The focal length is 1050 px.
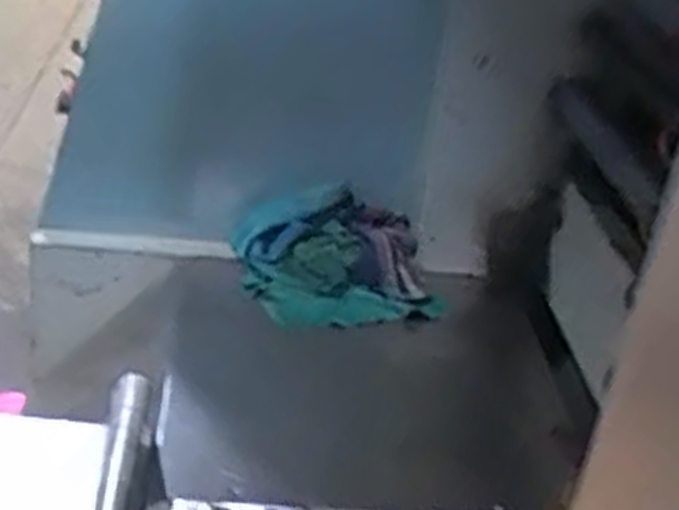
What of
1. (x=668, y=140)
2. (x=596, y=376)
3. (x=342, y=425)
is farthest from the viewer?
(x=342, y=425)

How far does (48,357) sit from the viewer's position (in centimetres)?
158.0

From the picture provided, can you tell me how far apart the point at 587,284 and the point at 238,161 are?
0.55 metres

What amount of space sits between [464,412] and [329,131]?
447 millimetres

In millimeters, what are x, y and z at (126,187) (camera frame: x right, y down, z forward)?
(-316, -100, 1556)

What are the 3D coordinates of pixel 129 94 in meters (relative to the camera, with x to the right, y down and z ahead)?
(-0.307, -0.233, 1.533)

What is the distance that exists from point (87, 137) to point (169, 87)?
5.50 inches

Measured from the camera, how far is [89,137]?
5.004 ft

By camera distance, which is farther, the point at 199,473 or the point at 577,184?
the point at 577,184

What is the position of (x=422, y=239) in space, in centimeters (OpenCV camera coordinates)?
(12.1, -2.2, 153.1)

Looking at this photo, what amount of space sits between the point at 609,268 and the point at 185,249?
24.42 inches

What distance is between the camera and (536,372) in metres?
1.43

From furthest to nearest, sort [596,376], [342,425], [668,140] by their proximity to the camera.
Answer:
[342,425], [596,376], [668,140]

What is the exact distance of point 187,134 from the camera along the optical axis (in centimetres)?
156.4

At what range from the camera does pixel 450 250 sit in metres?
1.52

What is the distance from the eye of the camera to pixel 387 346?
1.47 m

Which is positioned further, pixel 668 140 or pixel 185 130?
pixel 185 130

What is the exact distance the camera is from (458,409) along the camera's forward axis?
1440mm

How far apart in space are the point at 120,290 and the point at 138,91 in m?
0.29

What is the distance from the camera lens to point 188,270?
1.54 m

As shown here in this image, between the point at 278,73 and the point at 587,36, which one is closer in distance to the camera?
the point at 587,36

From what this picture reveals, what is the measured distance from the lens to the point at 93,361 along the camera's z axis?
1537 mm

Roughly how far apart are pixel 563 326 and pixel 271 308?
411 millimetres
